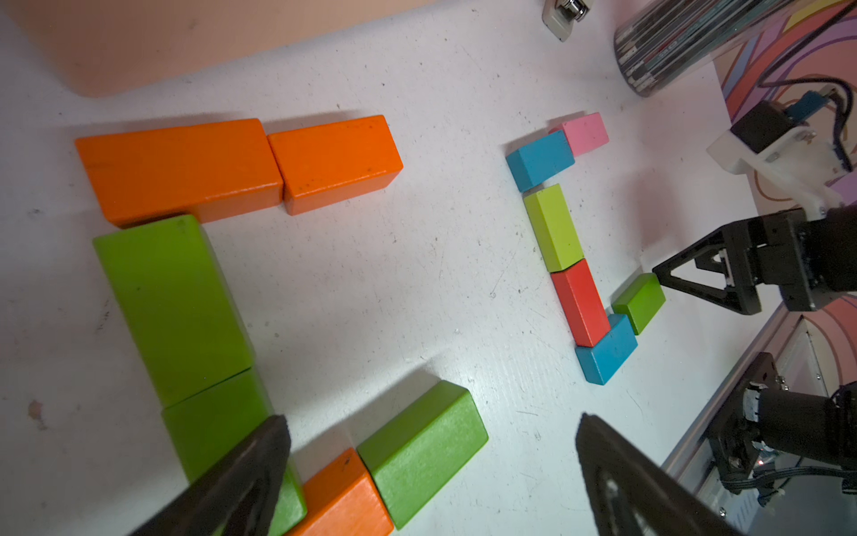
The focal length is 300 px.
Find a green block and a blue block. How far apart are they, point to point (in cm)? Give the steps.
Green block: pixel (424, 445), depth ≈ 14.3 cm
Blue block: pixel (546, 157), depth ≈ 23.1 cm
Gap across the image ≈ 18.3 cm
Depth gap = 23.1 - 14.3 = 8.8 cm
Total distance = sqrt(gap across the image^2 + depth gap^2) = sqrt(18.3^2 + 8.8^2) = 20.3 cm
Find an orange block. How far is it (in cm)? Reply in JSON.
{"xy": [203, 170], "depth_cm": 11.6}
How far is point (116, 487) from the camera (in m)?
0.113
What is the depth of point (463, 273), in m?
0.199
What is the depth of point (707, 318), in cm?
34.8
